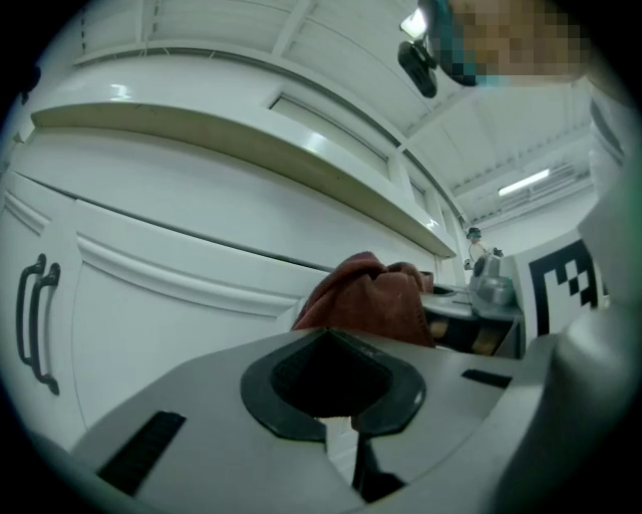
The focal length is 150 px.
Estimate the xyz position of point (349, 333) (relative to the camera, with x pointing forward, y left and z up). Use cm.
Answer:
(9.6, -1.8, -5.4)

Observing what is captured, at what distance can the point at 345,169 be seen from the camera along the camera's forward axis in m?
0.149

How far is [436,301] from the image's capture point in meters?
0.084

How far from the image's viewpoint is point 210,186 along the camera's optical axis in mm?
112

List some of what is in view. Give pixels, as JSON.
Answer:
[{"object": "cloth", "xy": [366, 298]}]

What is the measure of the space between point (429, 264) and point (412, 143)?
7.339ft

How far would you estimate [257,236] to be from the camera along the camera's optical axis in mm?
127

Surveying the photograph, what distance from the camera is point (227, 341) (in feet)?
0.316

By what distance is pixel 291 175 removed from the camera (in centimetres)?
15.5

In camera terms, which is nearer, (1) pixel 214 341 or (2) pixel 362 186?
(1) pixel 214 341

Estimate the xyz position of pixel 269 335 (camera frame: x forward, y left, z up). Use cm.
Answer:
(11.4, 4.5, -6.7)

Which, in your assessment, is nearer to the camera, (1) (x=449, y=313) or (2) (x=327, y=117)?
(1) (x=449, y=313)

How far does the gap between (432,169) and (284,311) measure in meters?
2.943

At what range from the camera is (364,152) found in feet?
5.133

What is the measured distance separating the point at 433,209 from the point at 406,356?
2.756 metres

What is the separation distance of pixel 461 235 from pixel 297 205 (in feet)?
12.583

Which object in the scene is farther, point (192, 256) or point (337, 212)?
point (337, 212)

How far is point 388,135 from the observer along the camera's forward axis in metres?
1.634
